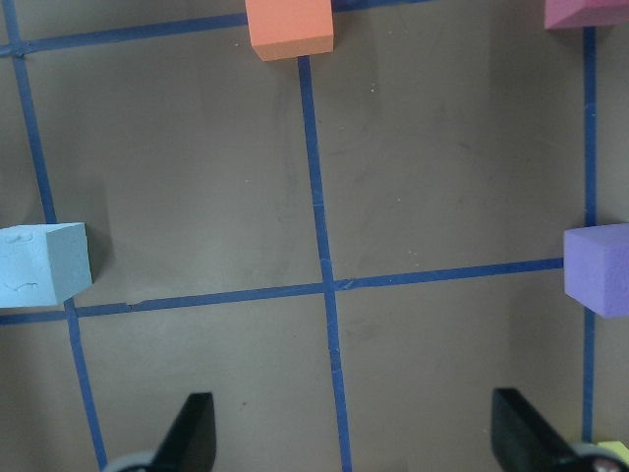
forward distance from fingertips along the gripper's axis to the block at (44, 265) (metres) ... 0.201
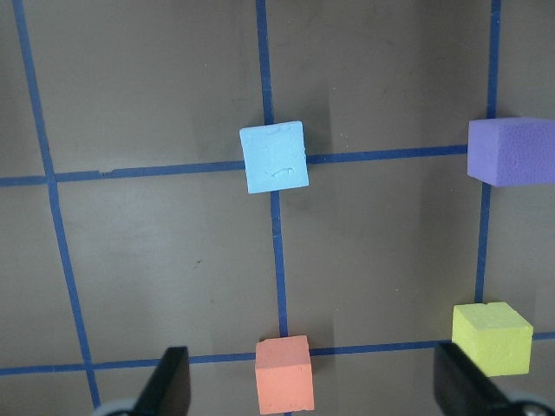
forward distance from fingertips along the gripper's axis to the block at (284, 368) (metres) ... 0.260
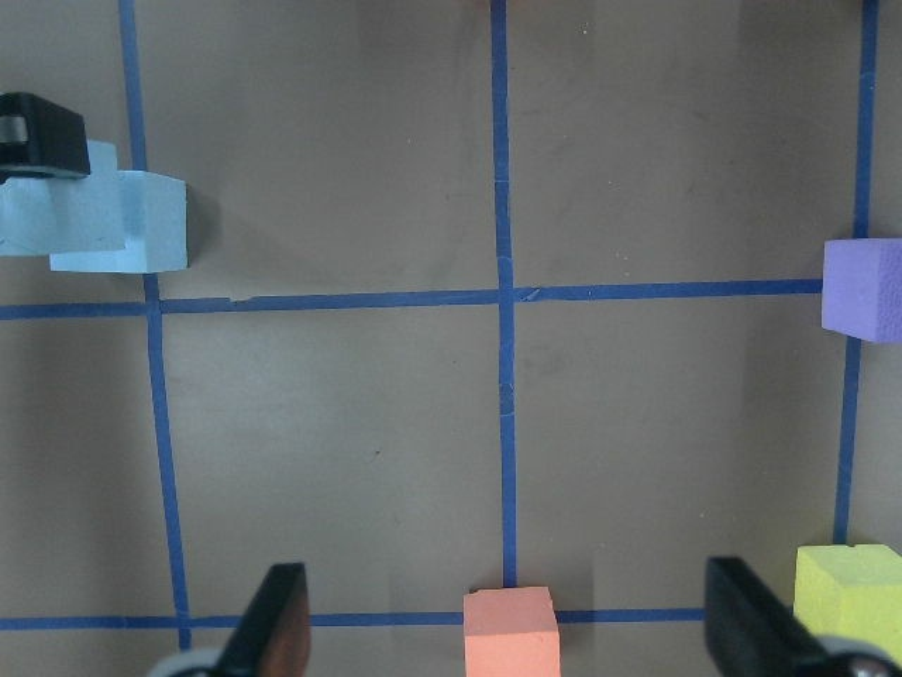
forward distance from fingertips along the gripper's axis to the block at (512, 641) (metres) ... 0.243
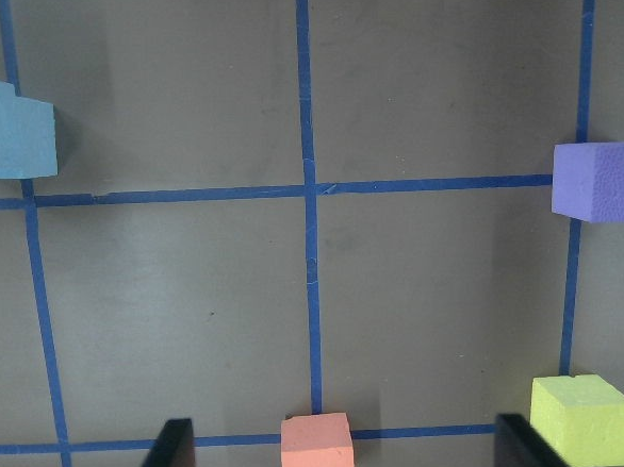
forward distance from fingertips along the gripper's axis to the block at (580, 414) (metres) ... 0.242
